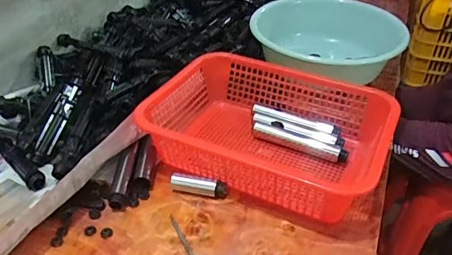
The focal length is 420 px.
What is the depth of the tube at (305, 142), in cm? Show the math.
Endpoints: (252, 129), (347, 158)
Physical size ≈ 15.5 cm
Size in pixels = √((347 − 252)² + (158 − 129)²) = 99 px
Depth = focal length × physical size ÷ size in pixels = 420 × 15.5 ÷ 99 = 65.8 cm
